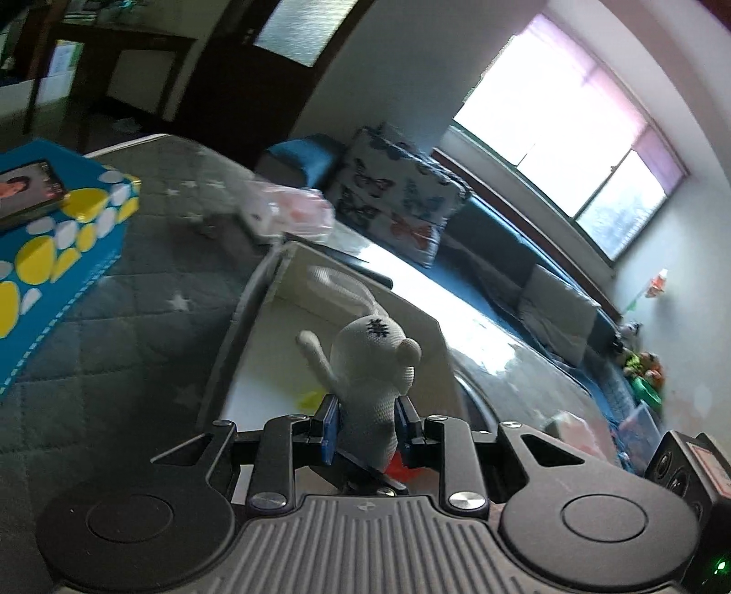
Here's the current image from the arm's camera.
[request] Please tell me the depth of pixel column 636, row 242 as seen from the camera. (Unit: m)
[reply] I'd estimate 2.394 m.
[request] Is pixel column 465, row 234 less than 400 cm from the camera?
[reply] yes
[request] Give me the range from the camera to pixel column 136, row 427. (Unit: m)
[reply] Close to 0.192 m.
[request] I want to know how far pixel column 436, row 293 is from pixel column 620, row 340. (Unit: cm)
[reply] approx 231.1 cm
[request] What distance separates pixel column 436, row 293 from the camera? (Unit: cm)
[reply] About 62.4 cm from the camera.
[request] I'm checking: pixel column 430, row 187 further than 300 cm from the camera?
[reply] no
